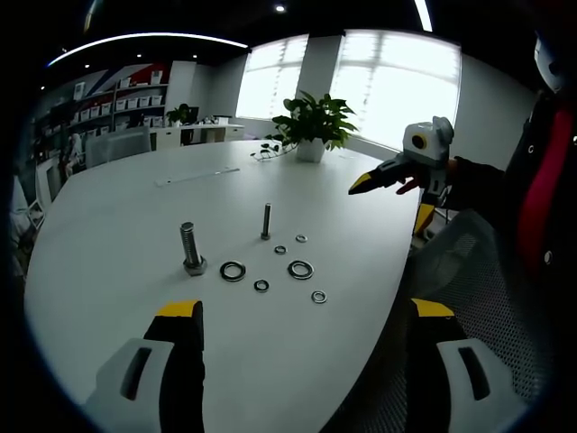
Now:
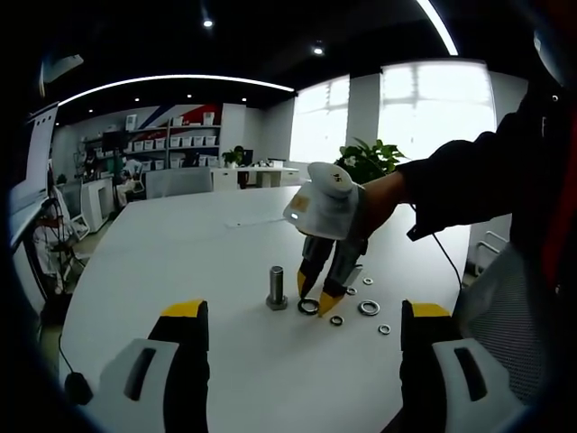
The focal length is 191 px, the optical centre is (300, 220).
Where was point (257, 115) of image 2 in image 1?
[207, 72]
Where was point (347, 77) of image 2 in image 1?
[306, 36]
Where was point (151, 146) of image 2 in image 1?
[96, 113]
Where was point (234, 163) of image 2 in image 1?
[179, 122]
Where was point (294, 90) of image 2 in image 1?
[248, 47]
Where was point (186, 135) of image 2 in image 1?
[132, 97]
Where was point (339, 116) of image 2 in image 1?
[291, 74]
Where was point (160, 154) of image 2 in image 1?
[106, 120]
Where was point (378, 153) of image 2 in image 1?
[325, 108]
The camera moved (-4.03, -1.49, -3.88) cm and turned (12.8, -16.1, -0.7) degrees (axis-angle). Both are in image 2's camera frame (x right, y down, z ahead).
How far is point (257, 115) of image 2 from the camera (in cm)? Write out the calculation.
Match in image 1: (207, 72)
Lens distortion: too large to triangulate
Estimated depth ~ 552.4 cm
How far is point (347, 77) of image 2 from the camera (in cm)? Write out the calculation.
Match in image 1: (306, 36)
Lens distortion: too large to triangulate
Estimated depth ~ 292.3 cm
